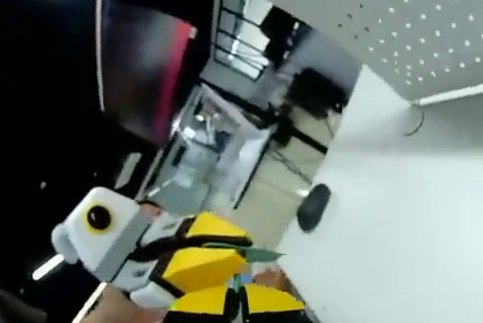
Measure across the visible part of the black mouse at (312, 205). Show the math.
True span: about 9.6 cm
Edges: (301, 228), (323, 184)
Apparent span = sqrt((323 - 301)^2 + (228 - 184)^2) = 49 px
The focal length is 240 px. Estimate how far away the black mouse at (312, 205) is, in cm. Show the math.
Depth = focal length * true span / apparent span = 240 * 9.6 / 49 = 47.0 cm
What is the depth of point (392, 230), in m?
0.256
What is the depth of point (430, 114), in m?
0.261
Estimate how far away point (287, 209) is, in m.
2.947
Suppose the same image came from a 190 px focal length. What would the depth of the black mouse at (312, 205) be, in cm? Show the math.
Depth = focal length * true span / apparent span = 190 * 9.6 / 49 = 37.2 cm
